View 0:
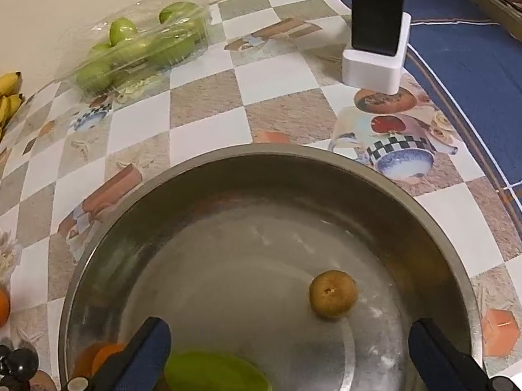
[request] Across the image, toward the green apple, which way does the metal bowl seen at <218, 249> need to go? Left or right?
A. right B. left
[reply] B
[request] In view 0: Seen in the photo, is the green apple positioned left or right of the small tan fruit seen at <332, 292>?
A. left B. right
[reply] A
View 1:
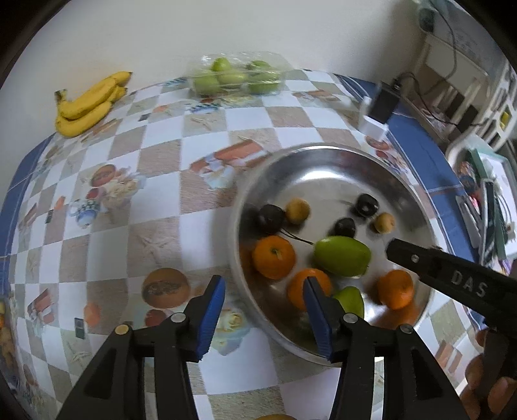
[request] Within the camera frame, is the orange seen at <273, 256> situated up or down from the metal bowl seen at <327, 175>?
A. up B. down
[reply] B
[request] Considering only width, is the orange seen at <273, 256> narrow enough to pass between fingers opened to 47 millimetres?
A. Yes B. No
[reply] A
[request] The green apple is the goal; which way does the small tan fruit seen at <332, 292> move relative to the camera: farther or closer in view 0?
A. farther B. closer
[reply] A
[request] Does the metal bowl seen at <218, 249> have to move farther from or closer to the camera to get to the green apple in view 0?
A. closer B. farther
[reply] B
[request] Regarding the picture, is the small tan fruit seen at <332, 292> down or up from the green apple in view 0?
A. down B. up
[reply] A
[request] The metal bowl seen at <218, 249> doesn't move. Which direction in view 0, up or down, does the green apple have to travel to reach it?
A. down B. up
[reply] A
